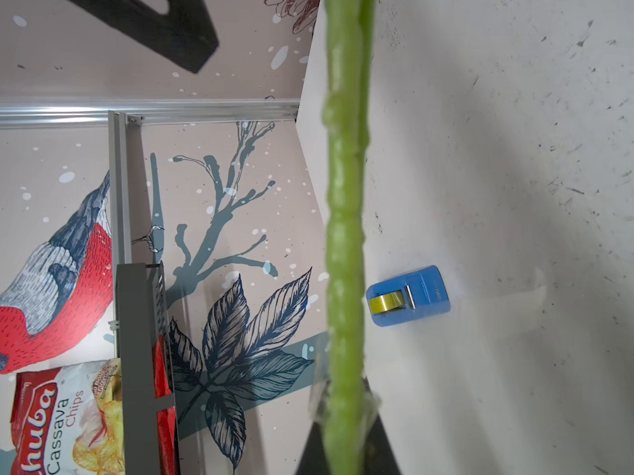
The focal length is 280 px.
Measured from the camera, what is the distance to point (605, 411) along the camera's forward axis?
0.181 metres

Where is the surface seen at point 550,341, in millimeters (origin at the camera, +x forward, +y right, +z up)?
(210, 185, -77)

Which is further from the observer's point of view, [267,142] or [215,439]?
[267,142]

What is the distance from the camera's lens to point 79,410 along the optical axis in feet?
1.458

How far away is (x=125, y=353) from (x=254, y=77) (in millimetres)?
615

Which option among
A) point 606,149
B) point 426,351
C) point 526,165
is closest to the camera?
point 606,149

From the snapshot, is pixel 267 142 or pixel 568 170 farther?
pixel 267 142

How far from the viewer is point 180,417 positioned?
55.4 cm

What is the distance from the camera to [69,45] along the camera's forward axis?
565mm

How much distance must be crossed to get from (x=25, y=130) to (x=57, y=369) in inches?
19.85

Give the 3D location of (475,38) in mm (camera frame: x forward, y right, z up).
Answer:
(229, 137, 162)

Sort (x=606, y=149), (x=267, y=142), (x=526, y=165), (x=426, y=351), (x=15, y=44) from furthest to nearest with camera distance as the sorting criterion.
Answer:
(x=267, y=142) → (x=15, y=44) → (x=426, y=351) → (x=526, y=165) → (x=606, y=149)

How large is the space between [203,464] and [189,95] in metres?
0.737

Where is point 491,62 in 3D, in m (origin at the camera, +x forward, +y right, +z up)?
(0.219, 0.145, 0.136)

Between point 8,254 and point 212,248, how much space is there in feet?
1.151

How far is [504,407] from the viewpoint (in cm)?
26.3

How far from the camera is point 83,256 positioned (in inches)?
24.31

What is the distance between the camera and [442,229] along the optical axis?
1.000ft

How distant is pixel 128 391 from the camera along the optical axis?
1.329ft

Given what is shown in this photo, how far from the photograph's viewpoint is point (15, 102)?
0.645 m

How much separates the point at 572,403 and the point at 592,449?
2.9 cm

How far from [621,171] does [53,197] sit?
34.39 inches
